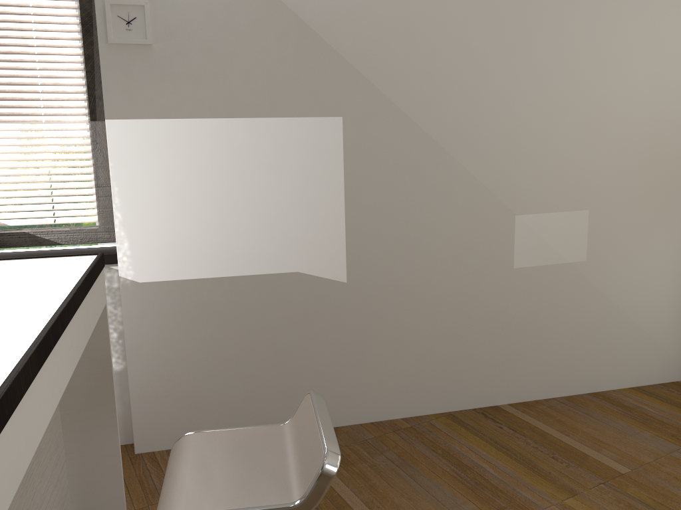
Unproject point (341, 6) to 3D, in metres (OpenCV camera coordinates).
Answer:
(0.00, -1.18, 2.79)

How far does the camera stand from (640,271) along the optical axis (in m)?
3.52

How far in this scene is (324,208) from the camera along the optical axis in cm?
296

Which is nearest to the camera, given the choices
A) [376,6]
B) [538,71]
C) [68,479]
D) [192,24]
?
[68,479]

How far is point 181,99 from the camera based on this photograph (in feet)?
8.85

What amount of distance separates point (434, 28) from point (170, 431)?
2.42 metres

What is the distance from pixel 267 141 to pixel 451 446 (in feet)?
5.85

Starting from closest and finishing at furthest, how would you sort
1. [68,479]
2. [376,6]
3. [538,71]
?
1. [68,479]
2. [376,6]
3. [538,71]

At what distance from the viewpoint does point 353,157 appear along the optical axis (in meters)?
2.95

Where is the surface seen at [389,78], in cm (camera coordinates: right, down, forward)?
(24, -88, 292)

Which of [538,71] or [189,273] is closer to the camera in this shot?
[189,273]

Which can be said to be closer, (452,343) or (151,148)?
(151,148)

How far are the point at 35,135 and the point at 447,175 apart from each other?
206 centimetres

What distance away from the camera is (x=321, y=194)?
2946 mm

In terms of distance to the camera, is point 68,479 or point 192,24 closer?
point 68,479

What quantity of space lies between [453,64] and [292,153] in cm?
94

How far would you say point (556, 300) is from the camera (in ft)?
11.2

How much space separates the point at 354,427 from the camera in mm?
3212

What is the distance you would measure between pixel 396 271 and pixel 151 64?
1561mm

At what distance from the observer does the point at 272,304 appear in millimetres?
2993

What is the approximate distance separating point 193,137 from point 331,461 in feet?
6.07

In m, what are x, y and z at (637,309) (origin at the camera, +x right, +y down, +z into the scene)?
(1.80, 0.33, 3.57)

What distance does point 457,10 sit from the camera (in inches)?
116
